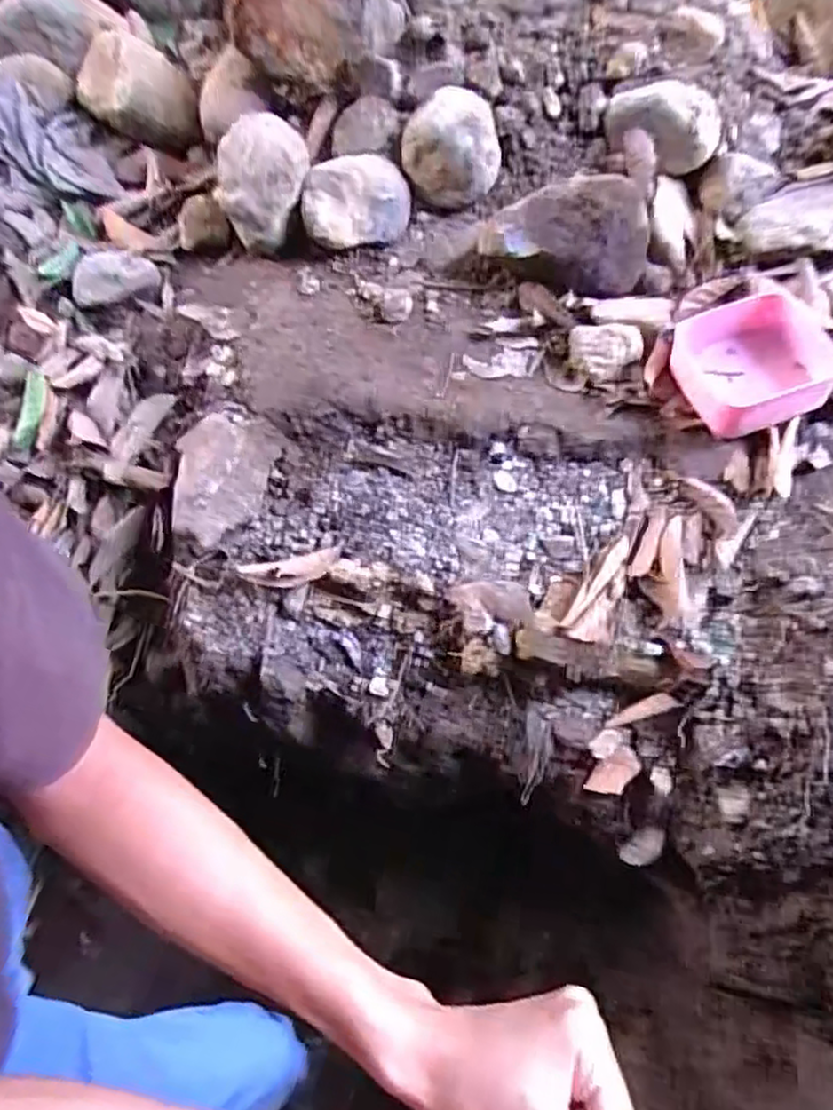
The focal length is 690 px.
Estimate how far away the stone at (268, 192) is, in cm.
76.8
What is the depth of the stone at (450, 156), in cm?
74.8
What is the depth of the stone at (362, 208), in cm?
76.3
